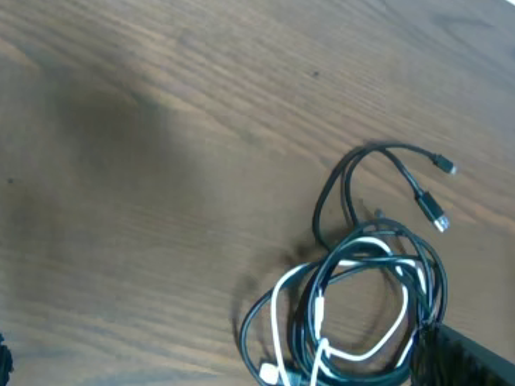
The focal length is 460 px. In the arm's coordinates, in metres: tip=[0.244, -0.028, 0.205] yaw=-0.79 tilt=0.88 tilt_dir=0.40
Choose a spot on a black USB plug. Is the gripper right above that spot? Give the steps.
Black USB plug: at (425, 200)
Where the gripper would land: (61, 349)
Gap right in the image ≈ 0.321 m
Gap up in the image ≈ 0.138 m
Image right, in the arm's axes = (cos(yaw), sin(yaw)) = (cos(-0.79), sin(-0.79)) = (0.704, -0.710)
Image up, in the arm's axes = (-sin(yaw), cos(yaw)) = (0.710, 0.704)
Move = gap right · image right + gap up · image up = 0.321 · (0.704, -0.710) + 0.138 · (0.710, 0.704) = (0.324, -0.131) m
New position = tip + move = (0.244, -0.028) + (0.324, -0.131) = (0.568, -0.159) m
Length of the move = √(0.324² + (-0.131)²) = 0.349 m
Lined up (within 0.02 m)? 0.349 ≥ 0.02, so no
